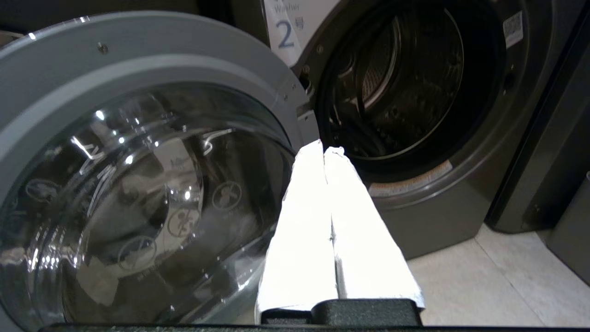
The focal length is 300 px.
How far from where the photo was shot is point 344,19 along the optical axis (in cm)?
53.0

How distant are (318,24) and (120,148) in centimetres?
34.2

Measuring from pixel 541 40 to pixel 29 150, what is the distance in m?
0.876

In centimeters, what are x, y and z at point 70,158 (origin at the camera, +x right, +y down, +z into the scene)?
(-22.8, -1.1, 30.6)

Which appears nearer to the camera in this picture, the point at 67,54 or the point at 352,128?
the point at 67,54

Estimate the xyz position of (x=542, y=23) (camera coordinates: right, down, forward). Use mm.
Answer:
(503, -294, 599)

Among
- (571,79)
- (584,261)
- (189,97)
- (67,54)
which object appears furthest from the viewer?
(584,261)

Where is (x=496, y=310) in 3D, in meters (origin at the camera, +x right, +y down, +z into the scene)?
(0.584, 0.406, 0.851)

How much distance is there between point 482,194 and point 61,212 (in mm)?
986

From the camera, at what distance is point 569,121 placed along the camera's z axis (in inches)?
29.30

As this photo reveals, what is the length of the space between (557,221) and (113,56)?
131.2 cm

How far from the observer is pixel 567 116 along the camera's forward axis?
739 millimetres

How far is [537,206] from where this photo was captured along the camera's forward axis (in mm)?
941

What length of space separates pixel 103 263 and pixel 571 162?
1119 mm

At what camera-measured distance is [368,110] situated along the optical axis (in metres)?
1.226

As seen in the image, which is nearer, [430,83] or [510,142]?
[510,142]

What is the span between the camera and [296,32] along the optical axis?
0.477 metres

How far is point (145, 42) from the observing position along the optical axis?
31.5cm

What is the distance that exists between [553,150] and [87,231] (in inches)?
41.33

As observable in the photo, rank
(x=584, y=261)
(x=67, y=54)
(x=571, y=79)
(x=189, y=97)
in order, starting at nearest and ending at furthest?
(x=67, y=54) < (x=189, y=97) < (x=571, y=79) < (x=584, y=261)

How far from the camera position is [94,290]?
1.206 feet

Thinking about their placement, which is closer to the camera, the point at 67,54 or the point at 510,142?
the point at 67,54

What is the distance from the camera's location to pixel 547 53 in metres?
0.626
